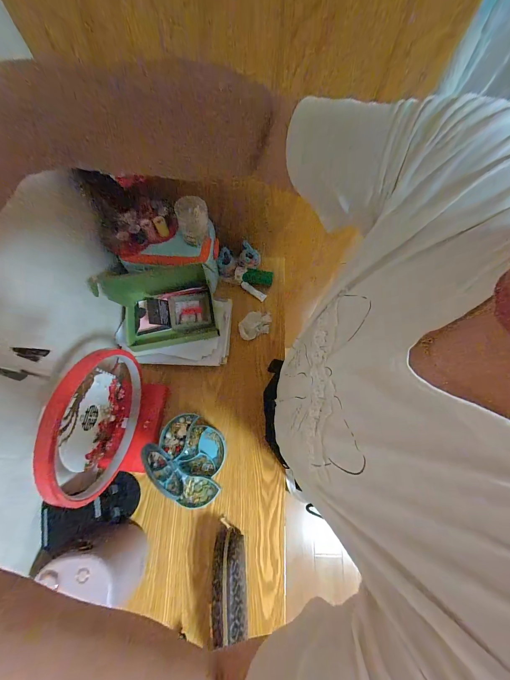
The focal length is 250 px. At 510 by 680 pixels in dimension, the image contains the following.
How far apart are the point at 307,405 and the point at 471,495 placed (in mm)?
179

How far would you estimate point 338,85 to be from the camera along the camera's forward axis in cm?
30.4

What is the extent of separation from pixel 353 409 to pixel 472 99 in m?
0.255

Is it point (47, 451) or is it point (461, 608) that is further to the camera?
point (47, 451)

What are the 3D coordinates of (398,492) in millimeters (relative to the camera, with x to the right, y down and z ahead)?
(107, 113, 189)

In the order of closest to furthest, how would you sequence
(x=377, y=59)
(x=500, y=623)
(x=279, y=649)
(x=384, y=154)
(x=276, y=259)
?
1. (x=500, y=623)
2. (x=279, y=649)
3. (x=384, y=154)
4. (x=377, y=59)
5. (x=276, y=259)

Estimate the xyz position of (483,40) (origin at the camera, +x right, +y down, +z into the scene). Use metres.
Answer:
(0.319, -0.418, 0.356)

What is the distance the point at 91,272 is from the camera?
566mm

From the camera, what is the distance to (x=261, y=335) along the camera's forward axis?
0.679 metres

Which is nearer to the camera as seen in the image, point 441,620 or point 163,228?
point 441,620

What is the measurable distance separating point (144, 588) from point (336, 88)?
82.2 cm

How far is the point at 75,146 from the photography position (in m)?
0.398

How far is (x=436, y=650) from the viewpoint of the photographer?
128 mm

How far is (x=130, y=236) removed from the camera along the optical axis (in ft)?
1.823

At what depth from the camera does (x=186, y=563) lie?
0.507 metres

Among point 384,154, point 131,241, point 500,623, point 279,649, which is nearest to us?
point 500,623

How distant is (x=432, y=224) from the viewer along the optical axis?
206 millimetres

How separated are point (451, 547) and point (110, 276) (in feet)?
2.238

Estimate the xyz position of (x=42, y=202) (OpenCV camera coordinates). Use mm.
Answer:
(-382, -248, 457)

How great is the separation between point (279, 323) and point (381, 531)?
1.722 feet

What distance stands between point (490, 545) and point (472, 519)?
0.042 feet

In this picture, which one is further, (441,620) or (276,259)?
(276,259)

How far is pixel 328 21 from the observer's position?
0.208 metres
